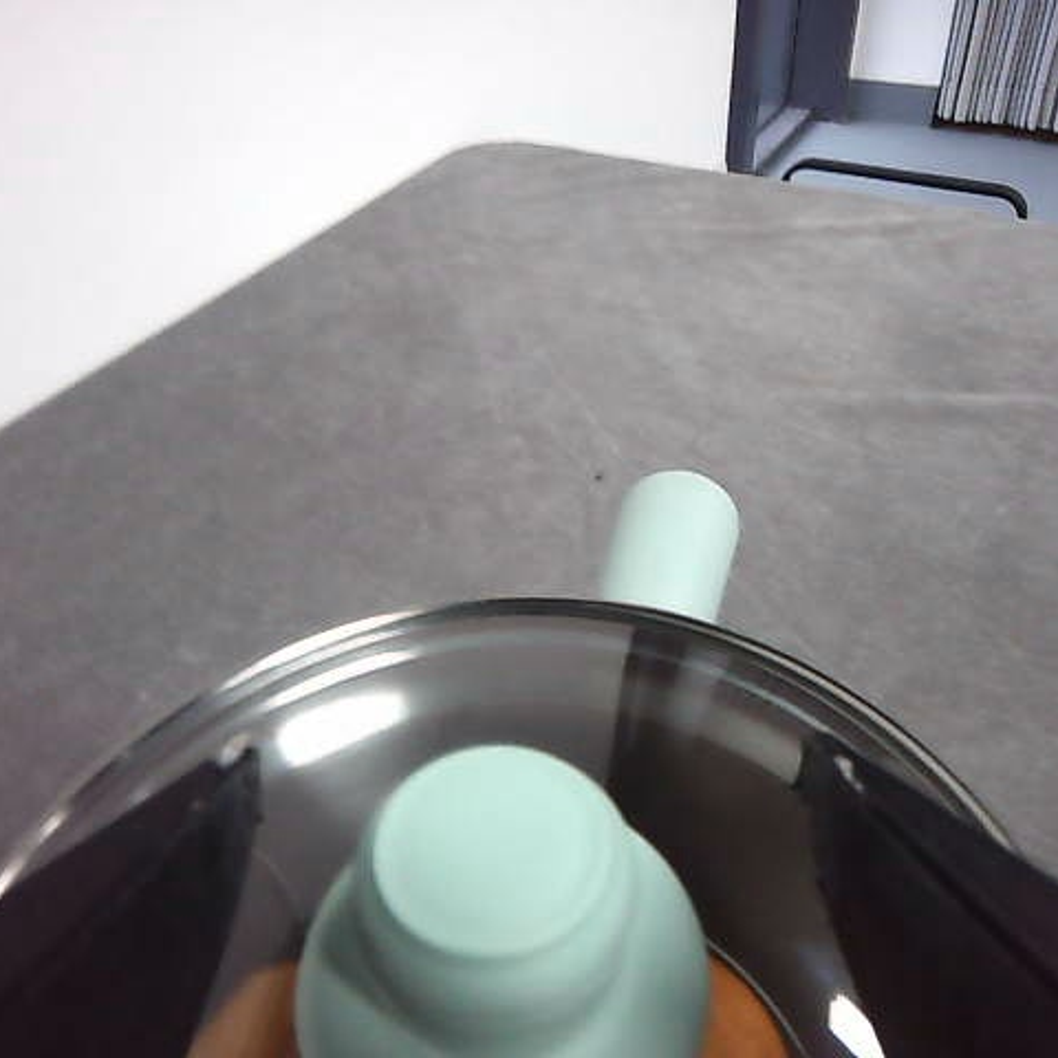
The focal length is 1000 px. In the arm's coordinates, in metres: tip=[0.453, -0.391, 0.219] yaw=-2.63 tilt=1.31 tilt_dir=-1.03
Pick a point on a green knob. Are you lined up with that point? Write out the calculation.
Green knob: at (503, 918)
Going straight down, the gripper lands at: (540, 770)
Error right in the picture ~ -0.004 m
Error up in the picture ~ -0.022 m
Picture right, in the arm's axes = (cos(yaw), sin(yaw)) = (cos(-2.63), sin(-2.63)) = (-0.872, -0.490)
Picture up, in the arm's axes = (-sin(yaw), cos(yaw)) = (0.490, -0.872)
Move = error right * picture right + error up * picture up = -0.004 * (-0.872, -0.490) + (-0.022) * (0.490, -0.872) = (-0.007, 0.021) m
Target = tip + move = (0.453, -0.391) + (-0.007, 0.021) = (0.446, -0.370) m
Length of the move = sqrt((-0.007)**2 + 0.021**2) = 0.022 m
Lined up (within 0.02 m)? 0.022 >= 0.02, so no
